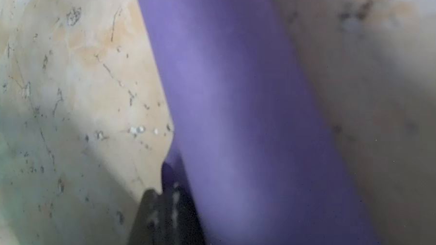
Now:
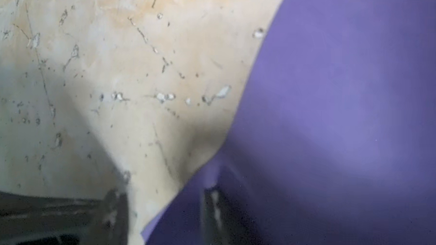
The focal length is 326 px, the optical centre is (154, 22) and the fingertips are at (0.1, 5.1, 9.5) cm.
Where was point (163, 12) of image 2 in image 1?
[121, 44]
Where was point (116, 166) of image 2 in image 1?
[110, 207]
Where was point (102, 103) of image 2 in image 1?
[88, 143]
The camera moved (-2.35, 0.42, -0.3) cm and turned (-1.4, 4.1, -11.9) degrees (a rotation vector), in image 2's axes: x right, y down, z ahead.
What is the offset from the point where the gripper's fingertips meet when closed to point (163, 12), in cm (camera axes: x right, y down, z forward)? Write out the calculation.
Same point in image 1: (121, 44)
Lens distortion: small
Without the rotation = (121, 44) rotated by (1.4, -4.1, 11.9) degrees = (94, 26)
Disparity in x = 94 − 163 = -69 px
Pixels from centre = 94 − 154 = -60 px
Depth = (focal length × move right − pixels from centre × move ahead) ÷ disparity = (326 × (-2.35) − (-60) × (-0.3)) ÷ (-69) = (-766.1 − 18) ÷ (-69) = -784.1 ÷ (-69) = 11.4 cm
Right of the camera = (x − centre x) × depth ÷ focal length = (163 − 154) × 11.4 ÷ 326 = 0.3 cm
Down from the camera = (y − centre y) × depth ÷ focal length = (12 − 22) × 11.4 ÷ 326 = -0.3 cm
Offset = (right, down, depth) − fingertips = (0.3, -0.3, 11.4) − (0.1, 5.1, 9.5) = (0.2, -5.4, 1.9) cm
Between the fingers? no
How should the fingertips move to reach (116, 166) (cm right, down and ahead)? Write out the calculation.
Same point in image 1: (110, 207)
Lens distortion: small
Without the rotation = (110, 207) rotated by (1.4, -4.1, 11.9) degrees = (50, 184)
Disparity in x = 50 − 116 = -66 px
Pixels from centre = 50 − 154 = -104 px
Depth = (focal length × move right − pixels from centre × move ahead) ÷ disparity = (326 × (-2.35) − (-104) × (-0.3)) ÷ (-66) = (-766.1 − 31.2) ÷ (-66) = -797.3 ÷ (-66) = 12.1 cm
Right of the camera ≈ -1.4 cm
Down from the camera ≈ 5.0 cm
Offset = (right, down, depth) − fingertips = (-1.4, 5.0, 12.1) − (0.1, 5.1, 9.5) = (-1.5, -0.1, 2.6) cm
Between the fingers? no
